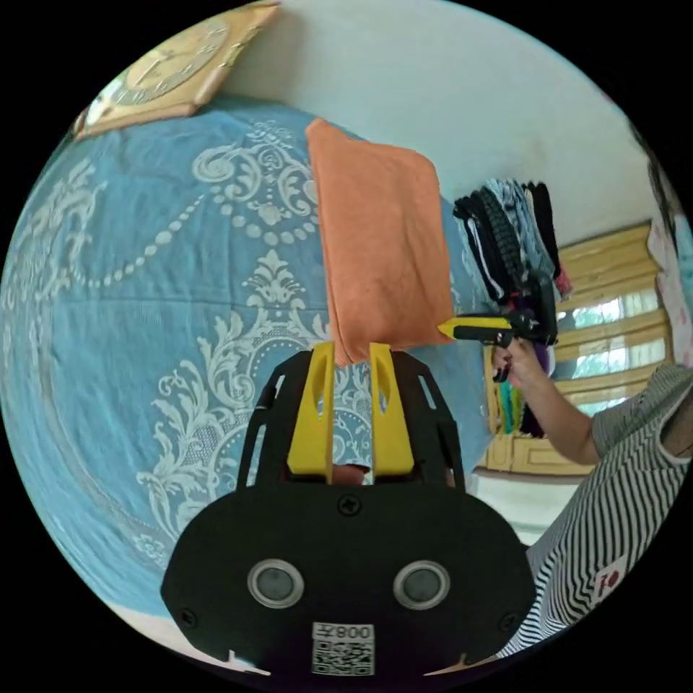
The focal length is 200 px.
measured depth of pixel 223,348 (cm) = 25
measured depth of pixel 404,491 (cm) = 5
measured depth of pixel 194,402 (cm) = 22
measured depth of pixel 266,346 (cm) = 29
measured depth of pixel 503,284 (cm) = 83
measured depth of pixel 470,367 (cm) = 70
